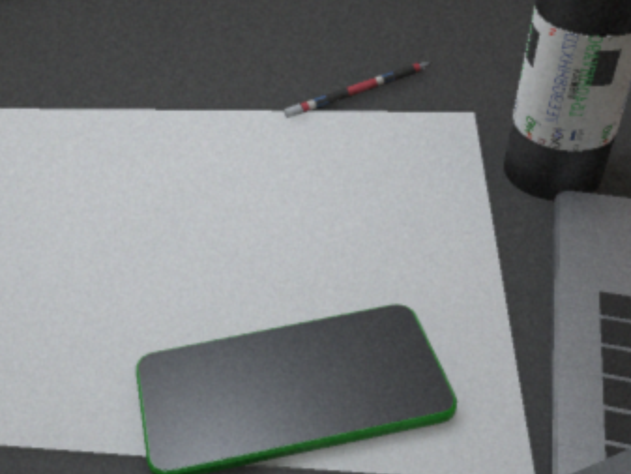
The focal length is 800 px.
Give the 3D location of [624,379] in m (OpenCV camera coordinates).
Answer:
(0.147, 0.068, 0.404)

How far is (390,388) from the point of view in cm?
40.0

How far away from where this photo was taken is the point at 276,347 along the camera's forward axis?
41.8 centimetres

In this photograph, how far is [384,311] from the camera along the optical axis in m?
0.436

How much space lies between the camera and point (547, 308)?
453 millimetres

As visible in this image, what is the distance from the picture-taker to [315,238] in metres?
0.489

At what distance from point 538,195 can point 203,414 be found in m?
0.259

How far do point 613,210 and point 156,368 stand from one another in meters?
0.282

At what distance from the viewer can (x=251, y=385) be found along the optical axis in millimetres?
401

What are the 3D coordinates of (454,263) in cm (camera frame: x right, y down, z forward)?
(7.9, 1.5, 47.4)

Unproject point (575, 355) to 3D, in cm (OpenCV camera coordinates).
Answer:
(12.8, 5.9, 41.5)

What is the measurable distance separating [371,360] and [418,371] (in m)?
0.024

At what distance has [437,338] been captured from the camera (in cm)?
43.4

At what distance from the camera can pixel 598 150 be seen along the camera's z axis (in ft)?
1.616

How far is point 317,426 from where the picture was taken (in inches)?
15.13

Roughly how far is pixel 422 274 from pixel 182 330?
14.1cm
